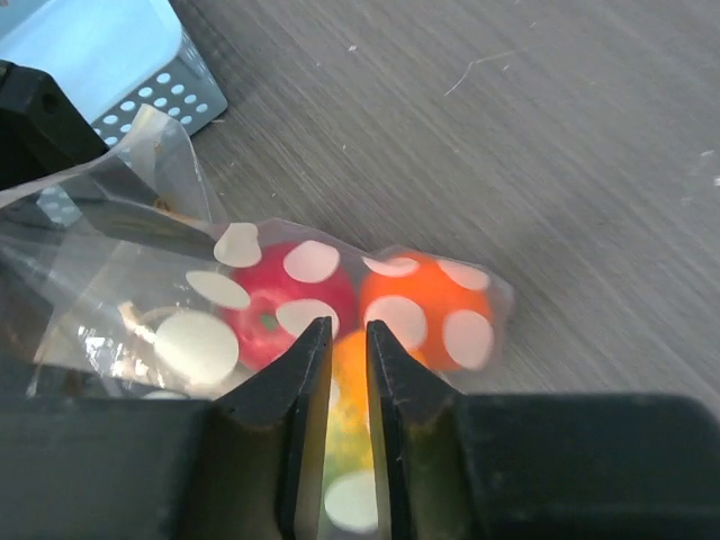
what sideways move puts the gripper in line with the basket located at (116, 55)?
Options: 199mm right | 199mm left
Answer: 199mm left
How far forward until the jaws are level with the basket?
Options: 176mm | 297mm
Answer: 297mm
